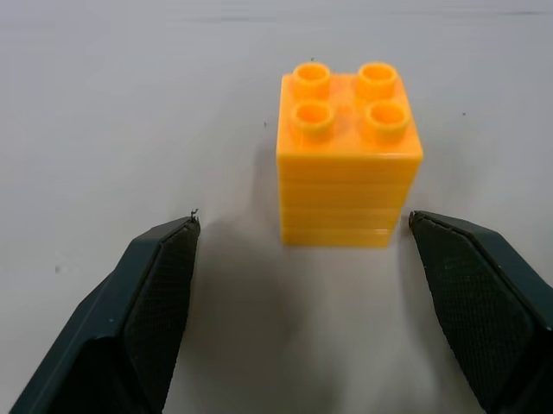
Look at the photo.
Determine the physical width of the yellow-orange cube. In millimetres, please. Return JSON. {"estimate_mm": 31}
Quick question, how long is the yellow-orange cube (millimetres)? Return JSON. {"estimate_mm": 47}
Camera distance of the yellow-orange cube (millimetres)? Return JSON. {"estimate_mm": 74}
